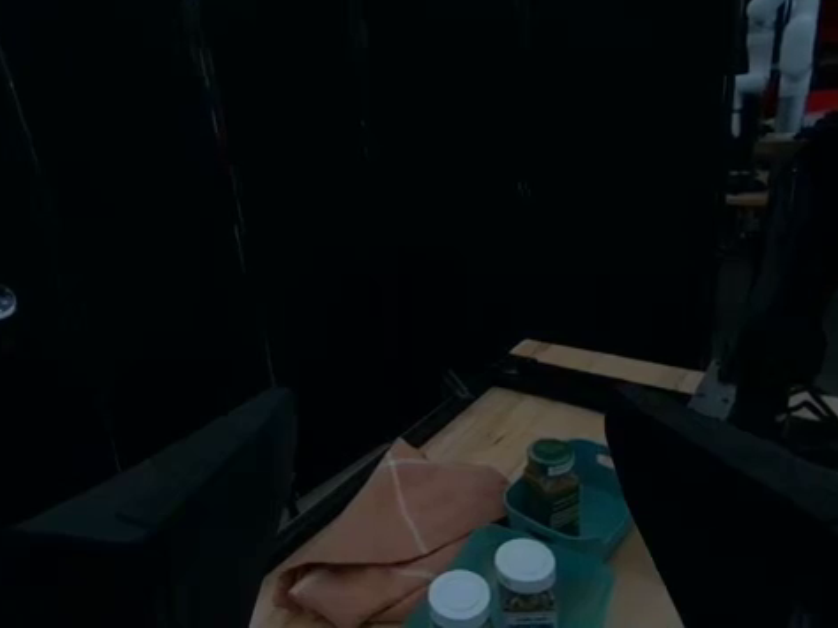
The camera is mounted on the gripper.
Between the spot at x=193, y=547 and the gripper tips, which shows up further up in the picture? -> The gripper tips are further up in the picture.
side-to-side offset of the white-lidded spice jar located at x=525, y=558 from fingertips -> Just about 3.3 inches to the right.
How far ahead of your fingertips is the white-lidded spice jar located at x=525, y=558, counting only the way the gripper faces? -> 9.9 inches more.
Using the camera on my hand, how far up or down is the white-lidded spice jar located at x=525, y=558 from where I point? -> You need 10.6 inches down.
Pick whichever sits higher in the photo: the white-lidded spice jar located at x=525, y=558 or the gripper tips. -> The gripper tips are higher in the photo.
